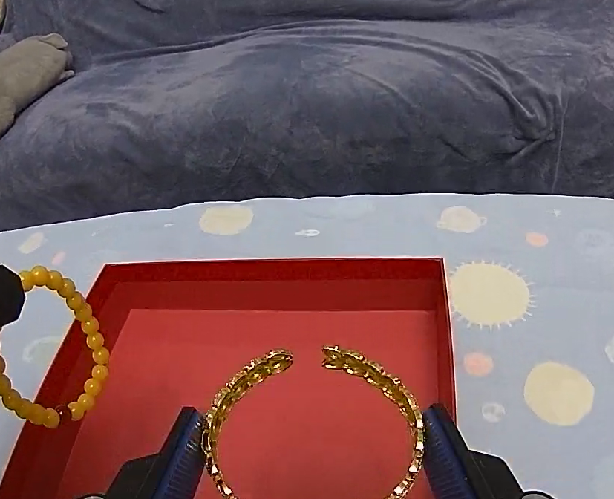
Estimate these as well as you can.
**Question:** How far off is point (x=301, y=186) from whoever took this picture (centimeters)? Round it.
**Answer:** 85 cm.

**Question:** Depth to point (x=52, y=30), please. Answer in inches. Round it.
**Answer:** 48 in.

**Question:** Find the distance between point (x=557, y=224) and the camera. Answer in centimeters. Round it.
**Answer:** 35 cm.

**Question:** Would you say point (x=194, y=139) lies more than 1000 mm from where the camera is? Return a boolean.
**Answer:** False

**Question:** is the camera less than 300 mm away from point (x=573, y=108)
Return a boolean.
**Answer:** False

